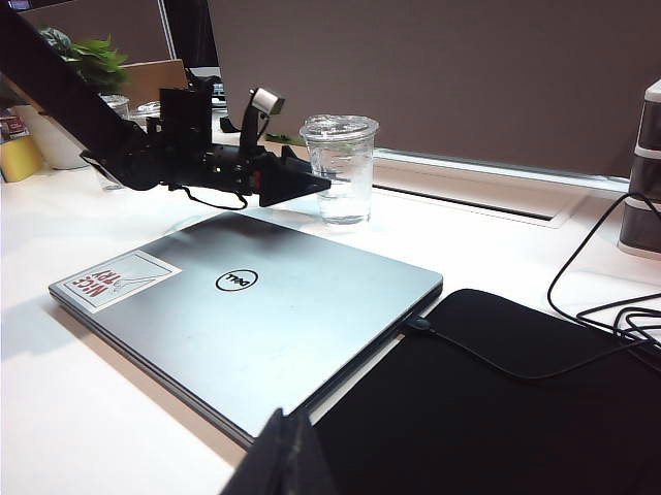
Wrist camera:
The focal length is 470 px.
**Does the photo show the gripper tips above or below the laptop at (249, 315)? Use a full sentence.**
In the photo, the gripper tips are below the laptop at (249, 315).

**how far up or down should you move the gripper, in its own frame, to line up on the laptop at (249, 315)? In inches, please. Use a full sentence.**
The up/down move of the end effector in its own frame that lines it up with the laptop at (249, 315) is 6.8in down.

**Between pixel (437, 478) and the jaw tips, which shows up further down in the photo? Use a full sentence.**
In the photo, pixel (437, 478) appears further down.

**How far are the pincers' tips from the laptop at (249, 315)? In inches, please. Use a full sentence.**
Right now, the laptop at (249, 315) is 12.1in from the gripper tips.

